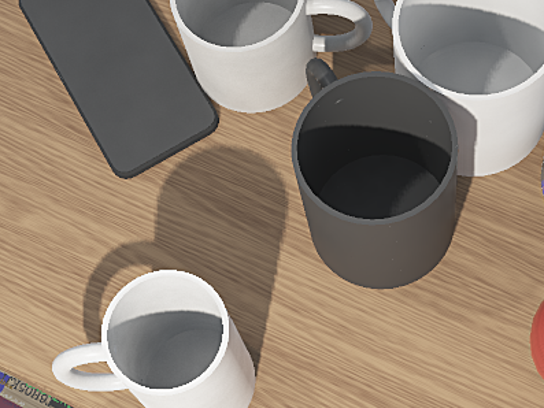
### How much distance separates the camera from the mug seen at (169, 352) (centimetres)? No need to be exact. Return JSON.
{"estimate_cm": 79}

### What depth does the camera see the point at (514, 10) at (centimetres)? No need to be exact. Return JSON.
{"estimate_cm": 79}

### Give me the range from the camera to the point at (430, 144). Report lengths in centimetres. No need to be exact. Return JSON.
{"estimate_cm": 77}

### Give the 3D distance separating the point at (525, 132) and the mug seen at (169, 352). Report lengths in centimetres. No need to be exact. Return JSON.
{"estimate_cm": 24}

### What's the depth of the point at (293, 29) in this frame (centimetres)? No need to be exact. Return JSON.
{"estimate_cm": 78}

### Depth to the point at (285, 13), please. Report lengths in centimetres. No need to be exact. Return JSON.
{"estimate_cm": 86}

